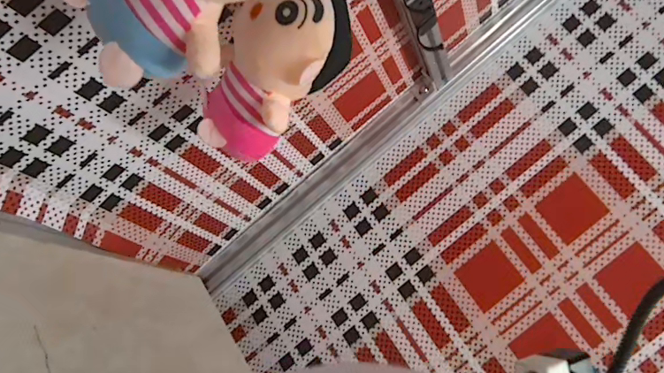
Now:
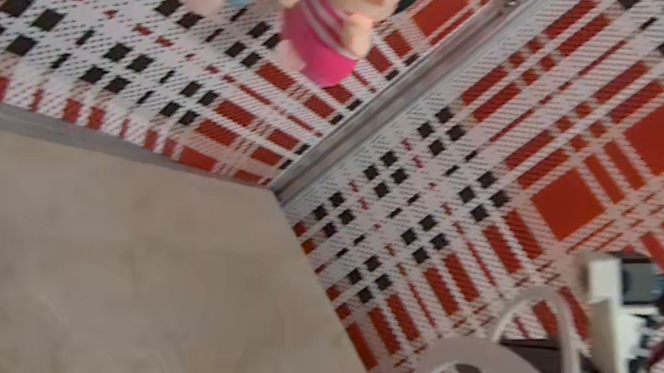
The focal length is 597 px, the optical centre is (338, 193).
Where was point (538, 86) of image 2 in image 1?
[455, 165]
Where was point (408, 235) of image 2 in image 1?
[338, 316]
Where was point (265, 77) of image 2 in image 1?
[190, 160]
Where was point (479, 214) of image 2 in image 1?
[407, 290]
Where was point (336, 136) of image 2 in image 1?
[264, 220]
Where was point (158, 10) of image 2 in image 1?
[80, 92]
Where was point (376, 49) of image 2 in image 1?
[299, 133]
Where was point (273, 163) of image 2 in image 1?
[201, 249]
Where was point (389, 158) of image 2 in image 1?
[317, 240]
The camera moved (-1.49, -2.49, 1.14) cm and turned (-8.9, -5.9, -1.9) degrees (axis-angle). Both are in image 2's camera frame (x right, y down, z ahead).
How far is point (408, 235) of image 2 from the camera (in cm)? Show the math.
Same point in image 1: (338, 316)
Lens distortion: small, but non-square pixels can throw off triangulation
Estimated depth: about 88.2 cm
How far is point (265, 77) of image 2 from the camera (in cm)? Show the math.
Same point in image 1: (190, 160)
Lens distortion: small, but non-square pixels can throw off triangulation
Estimated depth: about 72.8 cm
